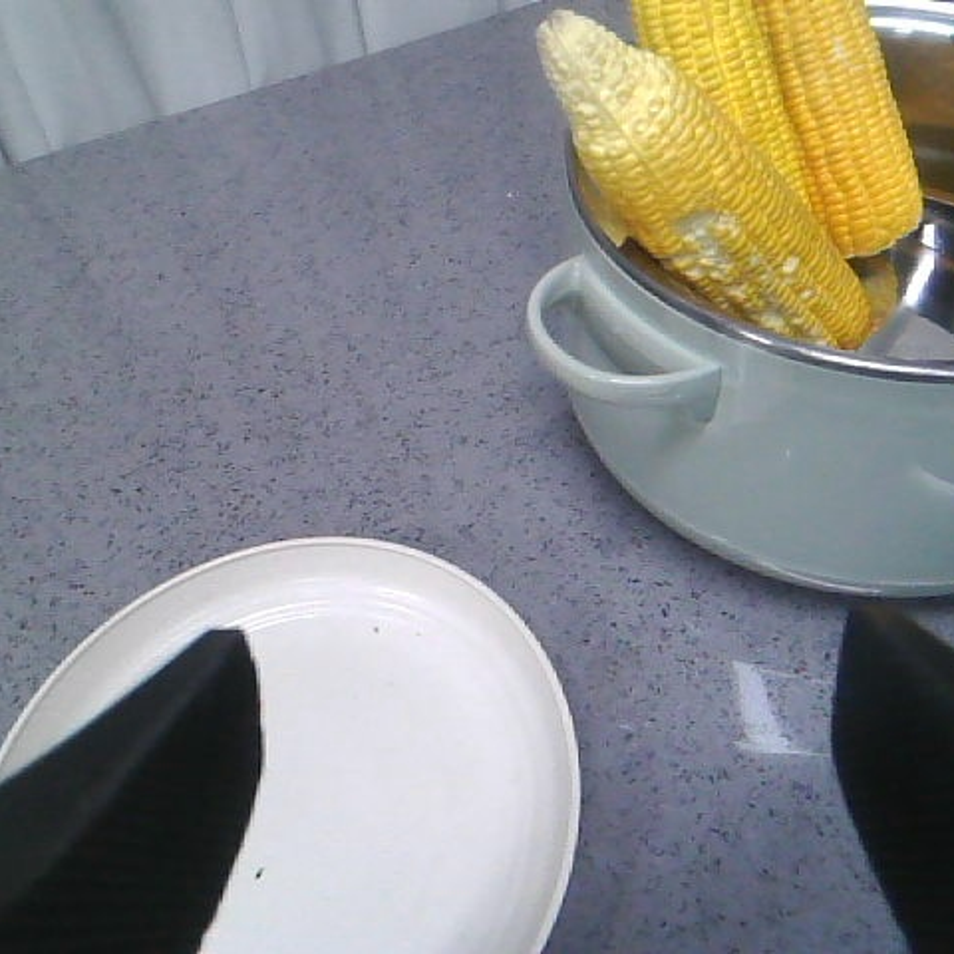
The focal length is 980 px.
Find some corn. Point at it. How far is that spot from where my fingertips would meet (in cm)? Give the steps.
Where the fingertips would meet: at (548, 677), depth ≈ 12.0 cm
Corn: at (702, 199), depth ≈ 30.7 cm
Ahead = object depth − fingertip depth = 30.7 − 12.0 = 18.7 cm
Right of the fingertips ≈ 4.8 cm
Down from the fingertips ≈ -10.2 cm
Total distance = √(ahead² + right² + down²) = √(18.7² + 4.8² + (-10.2)²) = 21.8 cm
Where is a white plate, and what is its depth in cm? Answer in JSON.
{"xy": [416, 813], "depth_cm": 33.6}
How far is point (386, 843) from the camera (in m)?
0.330
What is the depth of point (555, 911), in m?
0.293
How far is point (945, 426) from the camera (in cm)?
29.2
